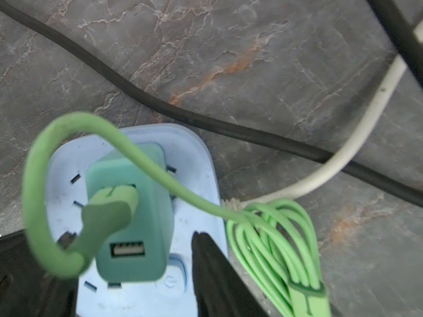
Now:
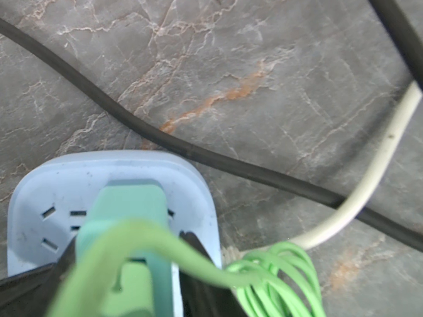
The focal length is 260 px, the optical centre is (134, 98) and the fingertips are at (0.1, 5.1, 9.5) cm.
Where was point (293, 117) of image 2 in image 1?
[289, 86]
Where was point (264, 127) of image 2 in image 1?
[261, 96]
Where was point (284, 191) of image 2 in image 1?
[279, 152]
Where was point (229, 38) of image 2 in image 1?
[226, 18]
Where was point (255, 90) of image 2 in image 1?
[252, 63]
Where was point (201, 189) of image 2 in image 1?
[199, 149]
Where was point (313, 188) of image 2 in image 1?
[305, 147]
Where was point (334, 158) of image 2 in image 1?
[330, 122]
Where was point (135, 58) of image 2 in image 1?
[143, 42]
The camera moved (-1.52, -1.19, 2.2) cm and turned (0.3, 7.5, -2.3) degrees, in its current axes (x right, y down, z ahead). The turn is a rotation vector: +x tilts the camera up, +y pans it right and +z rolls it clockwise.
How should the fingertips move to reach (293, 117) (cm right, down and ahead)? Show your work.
Same point in image 1: (289, 86)
Lens distortion: small
Corrected for the turn = (289, 86) rotated by (-0.3, -7.5, 2.3) degrees = (246, 93)
Parallax in x = 246 − 293 = -47 px
Pixels from centre = 246 − 134 = 112 px
Depth = (focal length × move right − pixels from centre × move ahead) / parallax = (260 × (-1.52) − 112 × 2.2) / (-47) = (-395.2 − 246.4) / (-47) = -641.6 / (-47) = 13.7 cm
Right of the camera = (x − centre x) × depth / focal length = (293 − 134) × 13.7 / 260 = 8.4 cm
Down from the camera = (y − centre y) × depth / focal length = (117 − 98) × 13.7 / 260 = 1.0 cm
Offset = (right, down, depth) − fingertips = (8.4, 1.0, 13.7) − (0.1, 5.1, 9.5) = (8.3, -4.1, 4.2) cm
Is that point where the fingertips would close? no
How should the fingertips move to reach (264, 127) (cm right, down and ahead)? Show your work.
Same point in image 1: (261, 96)
Lens distortion: small
Corrected for the turn = (261, 96) rotated by (-0.3, -7.5, 2.3) degrees = (221, 102)
Parallax in x = 221 − 264 = -43 px
Pixels from centre = 221 − 134 = 87 px
Depth = (focal length × move right − pixels from centre × move ahead) / parallax = (260 × (-1.52) − 87 × 2.2) / (-43) = (-395.2 − 191.4) / (-43) = -586.6 / (-43) = 13.6 cm
Right of the camera ≈ 6.9 cm
Down from the camera ≈ 1.4 cm
Offset = (right, down, depth) − fingertips = (6.9, 1.4, 13.6) − (0.1, 5.1, 9.5) = (6.8, -3.7, 4.1) cm
Is that point where the fingertips would close? no
